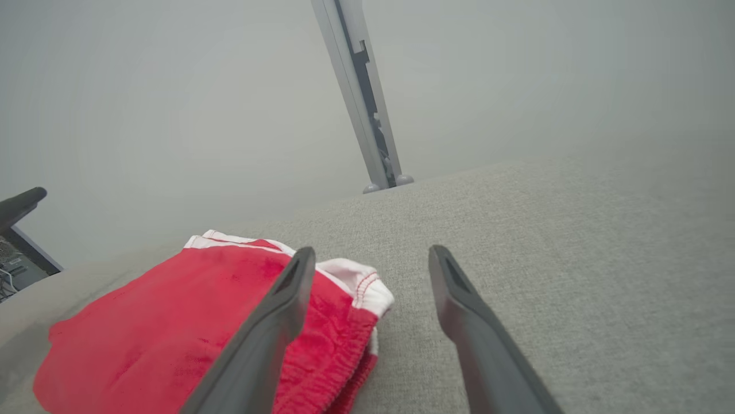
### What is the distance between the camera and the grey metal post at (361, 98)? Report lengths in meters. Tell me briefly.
It's roughly 0.536 meters from the lens.

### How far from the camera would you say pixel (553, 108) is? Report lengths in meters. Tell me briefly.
It's roughly 0.518 meters from the lens.

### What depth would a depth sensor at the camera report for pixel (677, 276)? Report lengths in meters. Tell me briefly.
I'd estimate 0.138 meters.

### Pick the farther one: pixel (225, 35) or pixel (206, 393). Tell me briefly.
Pixel (225, 35) is farther.

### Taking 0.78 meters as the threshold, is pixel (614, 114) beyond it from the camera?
nope

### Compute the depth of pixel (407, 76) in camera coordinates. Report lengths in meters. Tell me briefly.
Roughly 0.507 meters.

